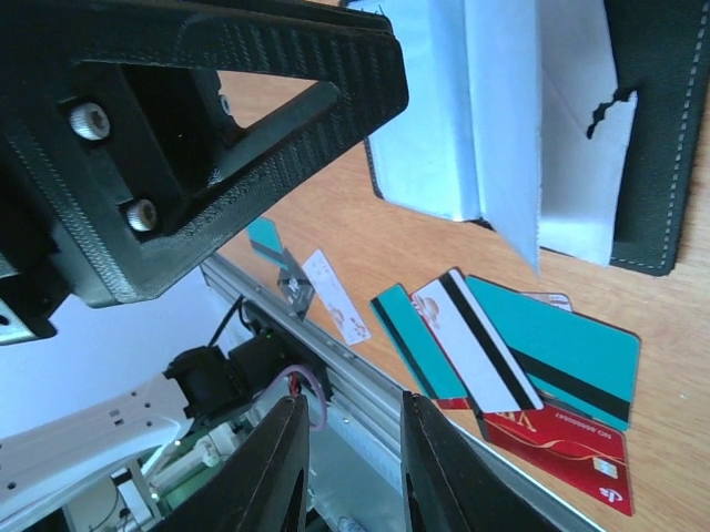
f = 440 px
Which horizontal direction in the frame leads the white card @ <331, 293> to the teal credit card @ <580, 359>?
right
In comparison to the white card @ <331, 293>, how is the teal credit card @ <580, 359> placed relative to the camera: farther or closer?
closer
